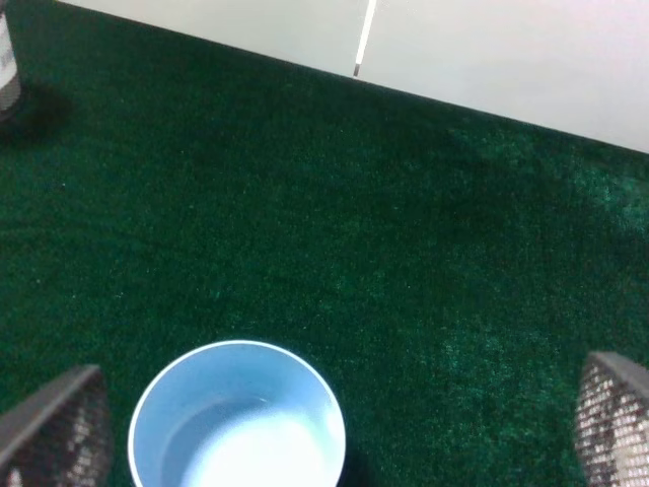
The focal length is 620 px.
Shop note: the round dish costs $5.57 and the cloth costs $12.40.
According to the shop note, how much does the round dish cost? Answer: The round dish costs $5.57.
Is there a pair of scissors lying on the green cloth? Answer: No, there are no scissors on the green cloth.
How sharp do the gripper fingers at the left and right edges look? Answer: Blurry and out of focus
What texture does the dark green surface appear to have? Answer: Soft, velvety fabric
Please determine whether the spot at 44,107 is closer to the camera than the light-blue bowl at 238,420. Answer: no
